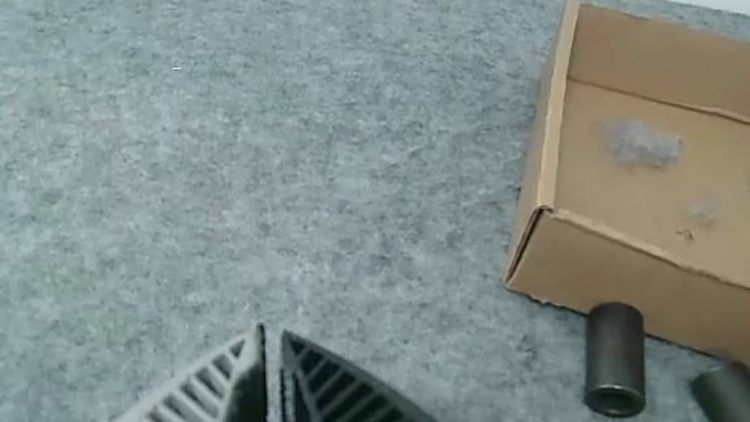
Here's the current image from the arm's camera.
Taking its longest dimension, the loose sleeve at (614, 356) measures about 35 mm.
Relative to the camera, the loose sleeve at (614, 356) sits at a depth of 209 mm.
